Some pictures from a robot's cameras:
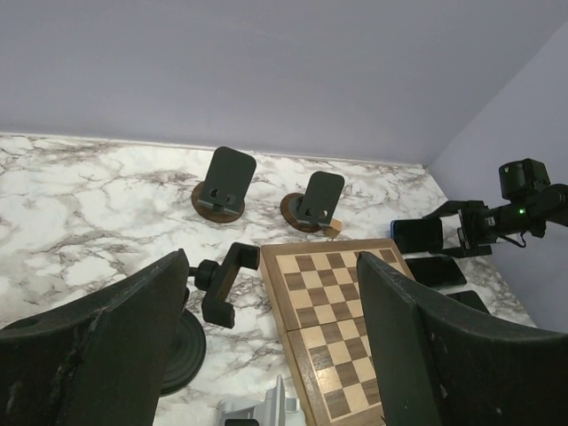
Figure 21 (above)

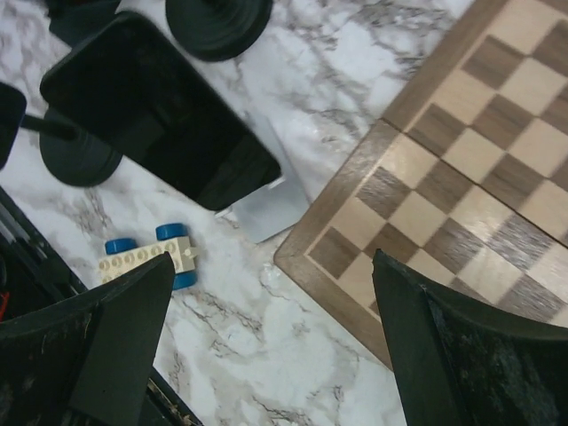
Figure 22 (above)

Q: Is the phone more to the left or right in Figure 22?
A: left
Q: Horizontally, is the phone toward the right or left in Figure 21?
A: right
